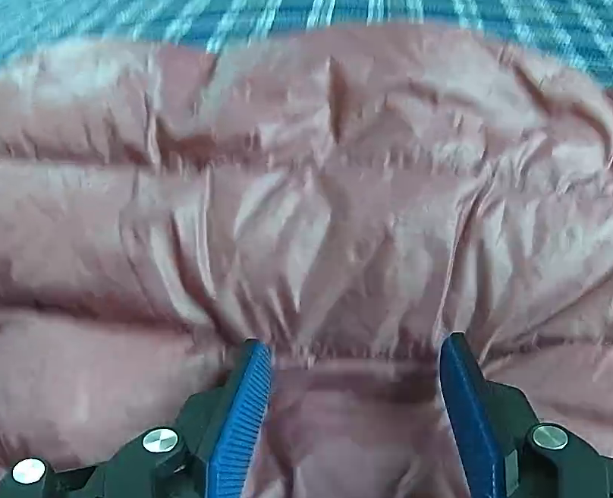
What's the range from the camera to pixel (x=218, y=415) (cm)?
About 8.7 centimeters.
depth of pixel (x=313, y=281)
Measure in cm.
13.8 centimeters.
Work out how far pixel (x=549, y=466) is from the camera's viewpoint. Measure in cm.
Roughly 6.4 centimeters.
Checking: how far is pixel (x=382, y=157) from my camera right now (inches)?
About 6.1 inches.
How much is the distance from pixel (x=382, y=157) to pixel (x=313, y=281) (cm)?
I'd say 5.0 centimeters.
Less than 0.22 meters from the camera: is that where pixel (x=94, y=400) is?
Yes.
